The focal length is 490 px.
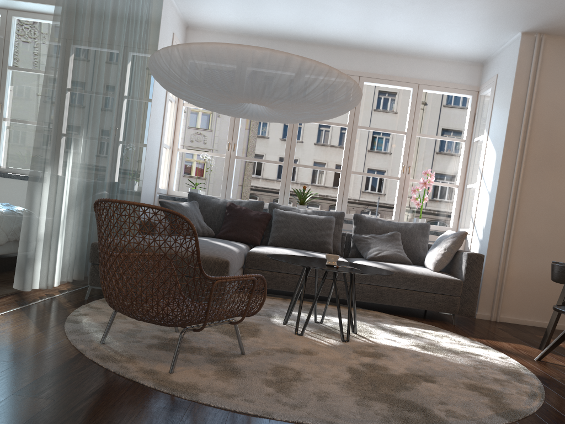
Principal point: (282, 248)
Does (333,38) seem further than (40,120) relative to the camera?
Yes

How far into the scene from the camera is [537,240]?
188 inches

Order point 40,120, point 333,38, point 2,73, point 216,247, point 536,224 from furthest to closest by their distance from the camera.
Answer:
point 333,38 > point 536,224 > point 216,247 > point 40,120 > point 2,73

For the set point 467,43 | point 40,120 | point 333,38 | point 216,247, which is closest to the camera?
point 40,120

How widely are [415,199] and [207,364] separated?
4.00 metres

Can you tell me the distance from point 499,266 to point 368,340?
2263 mm

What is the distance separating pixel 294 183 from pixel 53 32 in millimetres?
58555

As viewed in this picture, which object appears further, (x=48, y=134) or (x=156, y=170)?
(x=156, y=170)

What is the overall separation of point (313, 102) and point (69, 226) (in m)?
1.87

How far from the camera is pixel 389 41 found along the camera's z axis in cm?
532

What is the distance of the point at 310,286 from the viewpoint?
14.0ft

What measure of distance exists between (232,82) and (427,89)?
3505 mm

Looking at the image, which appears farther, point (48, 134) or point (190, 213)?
point (190, 213)

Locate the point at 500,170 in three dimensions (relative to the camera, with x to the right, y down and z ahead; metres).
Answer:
(2.12, -0.76, 4.75)

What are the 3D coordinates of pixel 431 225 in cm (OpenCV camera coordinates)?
(175, -27, 574)

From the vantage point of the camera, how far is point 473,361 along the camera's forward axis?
3006 millimetres

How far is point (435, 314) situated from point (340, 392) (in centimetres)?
288

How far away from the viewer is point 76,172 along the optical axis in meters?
3.39

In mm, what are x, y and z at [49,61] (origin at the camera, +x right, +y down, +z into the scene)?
(-1364, -1097, 2854)

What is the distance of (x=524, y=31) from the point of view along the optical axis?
15.2ft

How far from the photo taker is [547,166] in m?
4.74

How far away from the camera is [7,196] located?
2.62 metres

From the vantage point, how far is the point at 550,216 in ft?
15.6
